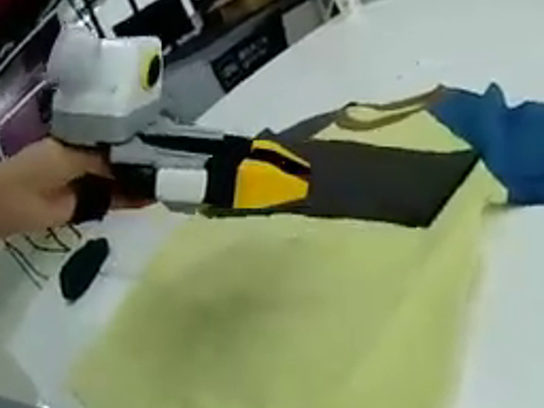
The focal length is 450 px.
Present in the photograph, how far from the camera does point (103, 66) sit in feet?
0.85

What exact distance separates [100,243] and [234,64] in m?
1.95

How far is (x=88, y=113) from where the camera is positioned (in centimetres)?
26.1

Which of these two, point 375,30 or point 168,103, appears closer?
point 375,30

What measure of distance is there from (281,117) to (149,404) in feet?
1.45

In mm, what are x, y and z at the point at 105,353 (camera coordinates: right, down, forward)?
(-171, 133, 398)

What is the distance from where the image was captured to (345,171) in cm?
41.3

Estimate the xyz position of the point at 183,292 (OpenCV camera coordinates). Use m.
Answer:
(-0.083, 0.076, 0.398)

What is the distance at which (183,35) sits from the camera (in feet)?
9.81

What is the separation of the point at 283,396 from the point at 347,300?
0.08 m

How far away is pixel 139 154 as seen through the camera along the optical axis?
10.88 inches

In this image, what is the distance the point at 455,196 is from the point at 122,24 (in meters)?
2.95

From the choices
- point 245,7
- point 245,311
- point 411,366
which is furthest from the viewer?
point 245,7

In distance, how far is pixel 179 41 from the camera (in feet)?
9.78

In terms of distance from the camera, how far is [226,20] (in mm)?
2507

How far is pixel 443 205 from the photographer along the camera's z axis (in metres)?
0.31

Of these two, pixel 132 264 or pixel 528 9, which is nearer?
pixel 132 264

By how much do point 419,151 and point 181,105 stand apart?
7.738ft

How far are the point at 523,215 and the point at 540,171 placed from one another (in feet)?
0.15

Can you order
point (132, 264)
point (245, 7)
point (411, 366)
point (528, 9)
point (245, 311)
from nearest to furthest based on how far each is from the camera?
point (411, 366) < point (245, 311) < point (132, 264) < point (528, 9) < point (245, 7)

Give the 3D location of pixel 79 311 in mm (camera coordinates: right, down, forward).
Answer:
(-244, 118, 504)

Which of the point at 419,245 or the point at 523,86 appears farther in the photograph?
the point at 523,86

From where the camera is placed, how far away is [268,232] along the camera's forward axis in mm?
398
